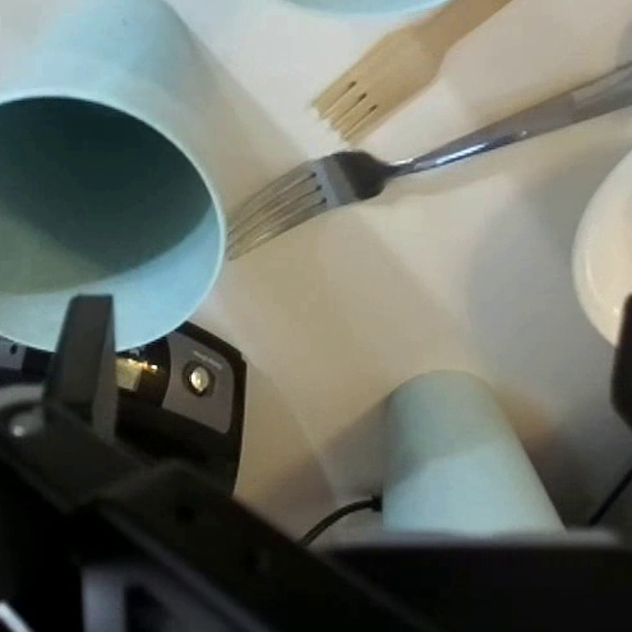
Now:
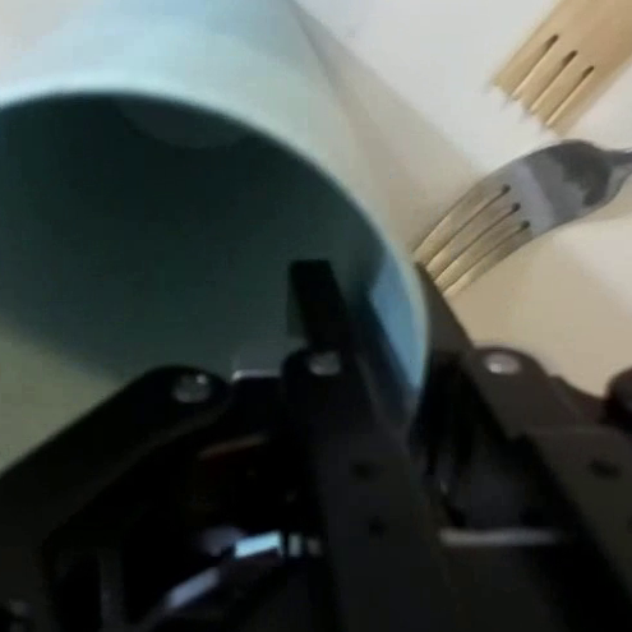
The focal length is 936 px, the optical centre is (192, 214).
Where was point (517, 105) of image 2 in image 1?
[327, 121]
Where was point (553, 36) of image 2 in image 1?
[352, 82]
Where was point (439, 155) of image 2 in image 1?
[278, 143]
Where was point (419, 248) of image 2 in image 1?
[249, 207]
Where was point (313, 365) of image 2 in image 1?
on the gripper
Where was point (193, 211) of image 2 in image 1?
[100, 157]
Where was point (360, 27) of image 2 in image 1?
[231, 53]
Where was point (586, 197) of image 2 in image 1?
[358, 192]
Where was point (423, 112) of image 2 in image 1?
[265, 115]
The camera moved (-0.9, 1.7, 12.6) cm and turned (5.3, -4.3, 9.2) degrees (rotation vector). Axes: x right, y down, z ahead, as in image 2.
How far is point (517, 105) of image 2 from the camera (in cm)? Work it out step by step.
In image 1: (327, 121)
Lens distortion: small
With the camera's turn undone = (327, 121) rotated by (-5.3, 4.3, -9.2) degrees = (388, 181)
Parallax in x = 388 - 517 = -129 px
Pixels from centre = 388 - 192 = 196 px
Depth = (focal length * move right - pixels from centre * move ahead) / parallax = (936 * (-0.9) - 196 * 12.6) / (-129) = (-842.4 - 2469.6) / (-129) = -3312 / (-129) = 25.7 cm
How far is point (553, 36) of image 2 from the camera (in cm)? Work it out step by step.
In image 1: (352, 82)
Lens distortion: small
With the camera's turn undone = (352, 82) rotated by (-5.3, 4.3, -9.2) degrees = (407, 138)
Parallax in x = 407 - 553 = -146 px
Pixels from centre = 407 - 192 = 215 px
Depth = (focal length * move right - pixels from centre * move ahead) / parallax = (936 * (-0.9) - 215 * 12.6) / (-146) = (-842.4 - 2709) / (-146) = -3551.4 / (-146) = 24.3 cm
